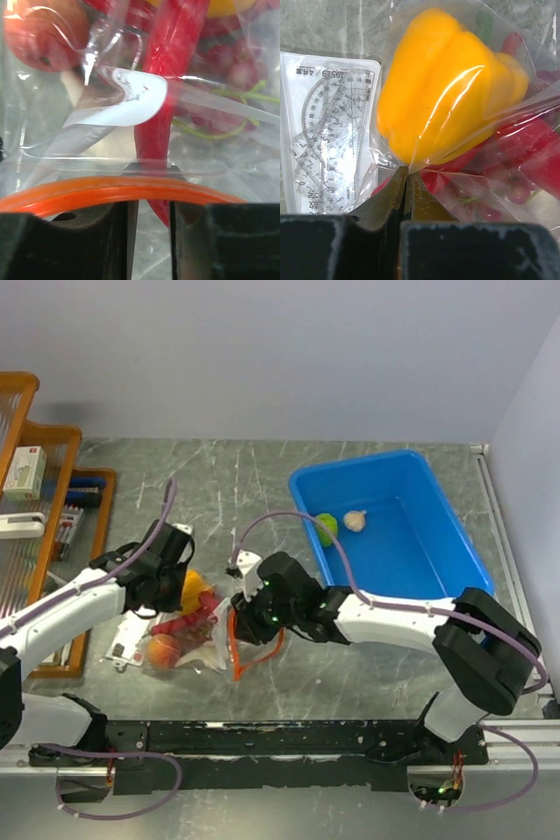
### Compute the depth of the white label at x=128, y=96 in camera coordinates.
10.7 cm

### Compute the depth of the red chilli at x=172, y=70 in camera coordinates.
11.9 cm

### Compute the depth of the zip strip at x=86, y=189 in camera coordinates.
8.6 cm

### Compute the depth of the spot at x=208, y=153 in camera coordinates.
18.9 cm

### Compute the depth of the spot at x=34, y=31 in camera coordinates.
17.7 cm

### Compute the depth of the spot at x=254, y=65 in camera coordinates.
17.1 cm

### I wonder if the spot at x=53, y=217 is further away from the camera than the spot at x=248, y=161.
no

